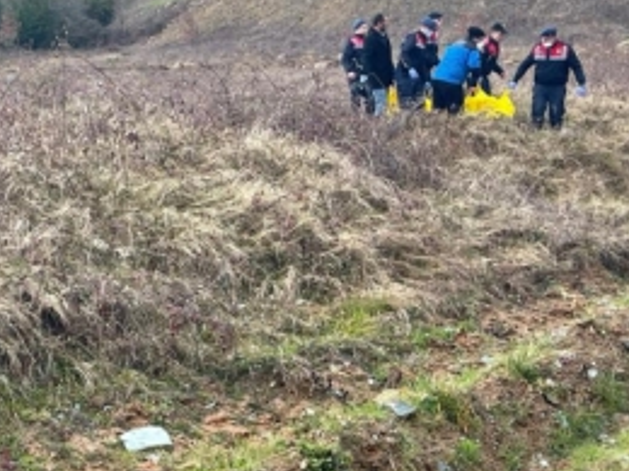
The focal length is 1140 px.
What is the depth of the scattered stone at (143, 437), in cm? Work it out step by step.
Endpoints: (121, 442), (170, 434)
True size ≈ 28.1 cm
Apparent size = sqrt((170 - 121)^2 + (442 - 434)^2) = 50 px
Distance = focal length * true size / apparent size = 1140 * 28.1 / 50 = 640.7 cm
